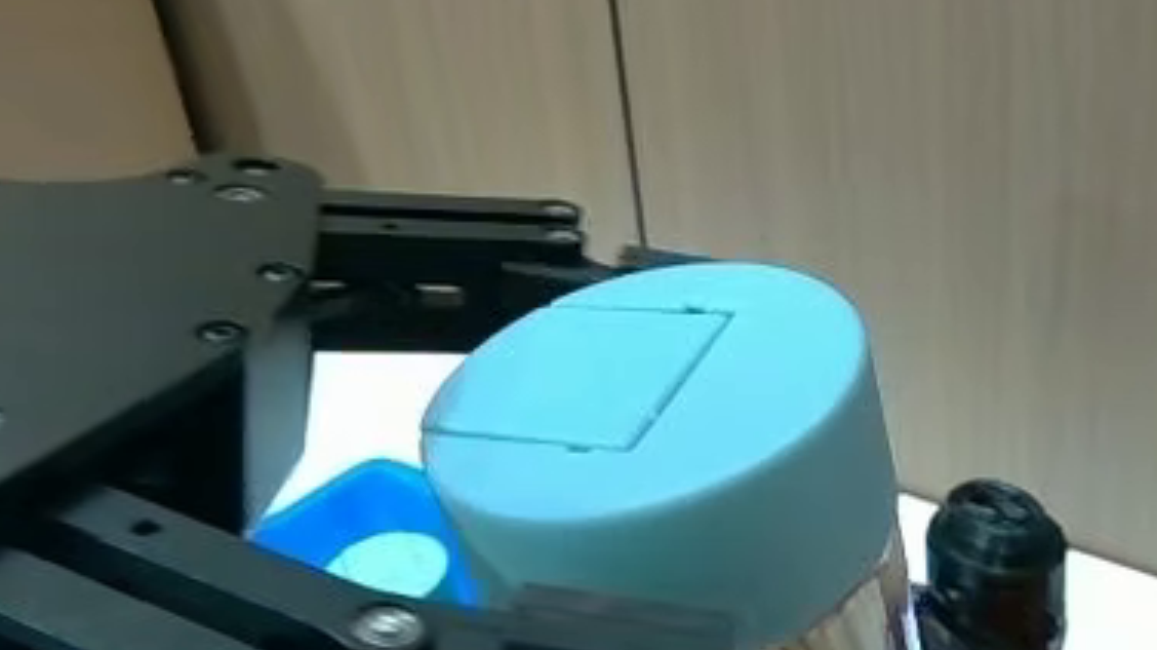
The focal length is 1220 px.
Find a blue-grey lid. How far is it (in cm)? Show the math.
Position in the image: (663, 438)
Edge pixels: (446, 510), (884, 426)
Apparent size = sqrt((884 - 446)^2 + (510 - 426)^2) = 446 px
Real size: about 4.2 cm
Depth = focal length * real size / apparent size = 1220 * 4.2 / 446 = 11.5 cm
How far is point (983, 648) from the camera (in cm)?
34.0
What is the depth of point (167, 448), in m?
0.117
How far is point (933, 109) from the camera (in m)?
0.523
